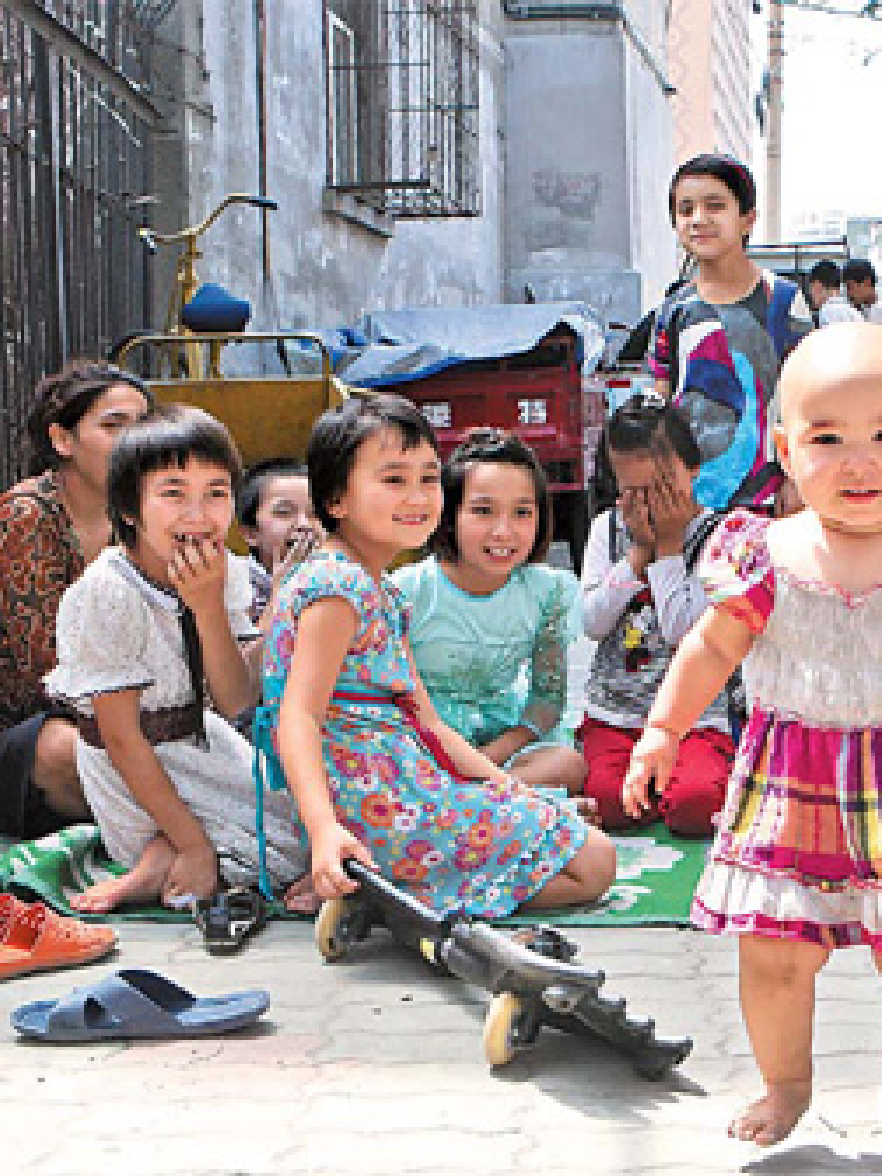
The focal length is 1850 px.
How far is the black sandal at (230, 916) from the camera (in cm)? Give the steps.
Endpoints: (194, 919), (266, 919)
Physical span ≈ 14.9 cm
Span in the image = 266 − 194 = 72 px
Depth = focal length × physical span / span in the image = 1850 × 14.9 / 72 = 382.8 cm
